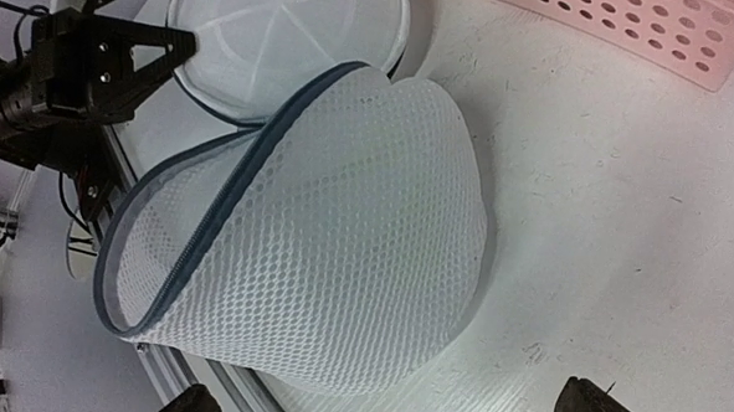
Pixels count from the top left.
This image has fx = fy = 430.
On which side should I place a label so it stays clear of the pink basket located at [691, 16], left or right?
Left.
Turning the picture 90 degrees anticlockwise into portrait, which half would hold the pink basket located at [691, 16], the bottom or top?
Top.
